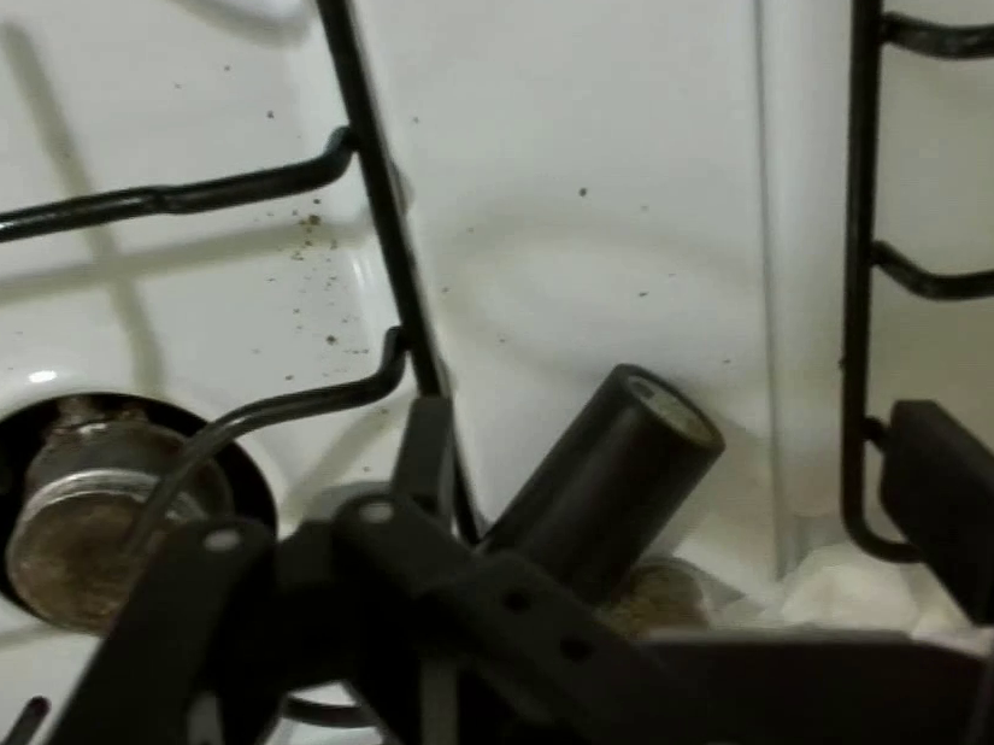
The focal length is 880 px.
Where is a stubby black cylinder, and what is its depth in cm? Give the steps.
Pixel: (631, 457)
Endpoints: (551, 448), (659, 531)
Size in pixels = √((659 - 551)² + (531 - 448)²) = 136 px
True size ≈ 4.0 cm
Depth = focal length · true size / size in pixels = 880 · 4.0 / 136 = 25.9 cm
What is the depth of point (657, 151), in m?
0.24
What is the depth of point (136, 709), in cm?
8.3
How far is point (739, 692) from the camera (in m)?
0.09
